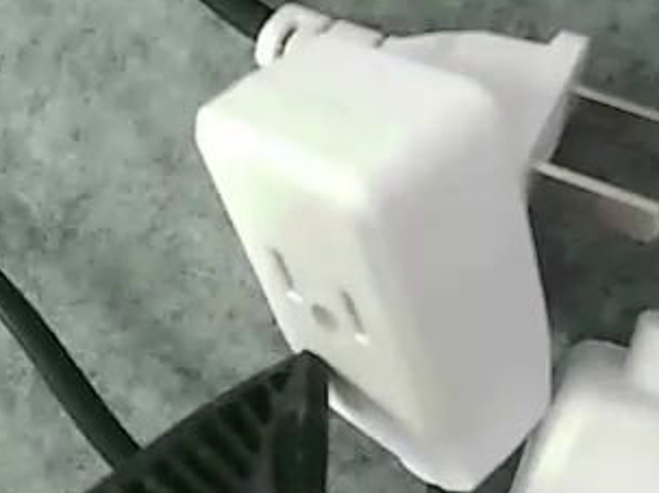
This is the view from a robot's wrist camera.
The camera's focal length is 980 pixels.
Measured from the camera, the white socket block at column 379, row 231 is 87 millimetres away.
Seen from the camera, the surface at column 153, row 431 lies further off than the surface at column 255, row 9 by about 23 millimetres.
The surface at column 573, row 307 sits 128 millimetres from the camera.
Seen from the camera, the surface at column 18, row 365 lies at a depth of 156 millimetres.
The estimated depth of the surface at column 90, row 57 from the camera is 140 millimetres.
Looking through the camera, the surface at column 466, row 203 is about 91 millimetres away.
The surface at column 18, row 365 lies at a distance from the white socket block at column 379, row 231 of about 88 millimetres.
